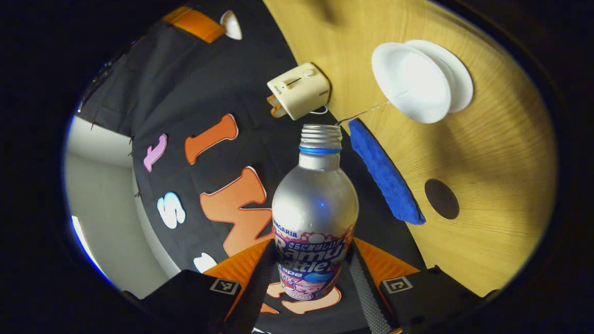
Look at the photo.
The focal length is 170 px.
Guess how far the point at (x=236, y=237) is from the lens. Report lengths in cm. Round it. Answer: 52
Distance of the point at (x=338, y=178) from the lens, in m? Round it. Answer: 0.10
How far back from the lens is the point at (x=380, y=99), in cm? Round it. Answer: 23
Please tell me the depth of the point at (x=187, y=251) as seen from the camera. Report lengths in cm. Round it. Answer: 55
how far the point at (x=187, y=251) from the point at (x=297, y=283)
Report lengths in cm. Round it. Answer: 76
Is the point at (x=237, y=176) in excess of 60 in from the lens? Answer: Nope.
